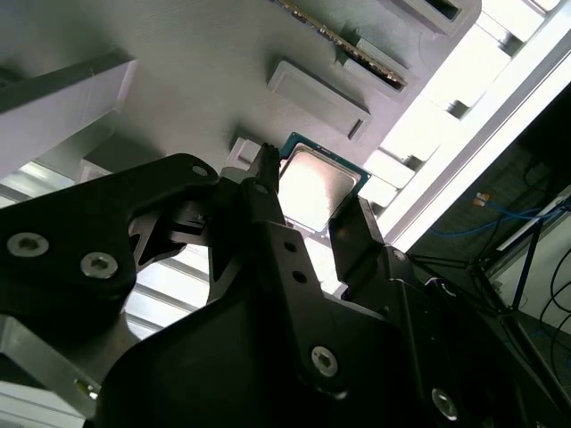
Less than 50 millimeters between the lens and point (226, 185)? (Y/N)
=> N.
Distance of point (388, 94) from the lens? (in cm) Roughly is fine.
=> 17 centimeters.
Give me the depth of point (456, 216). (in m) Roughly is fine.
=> 1.24 meters.
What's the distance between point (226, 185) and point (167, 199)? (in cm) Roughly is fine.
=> 3 centimeters.
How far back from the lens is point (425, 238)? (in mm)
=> 1289 millimeters.
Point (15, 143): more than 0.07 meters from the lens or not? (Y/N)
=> Y.
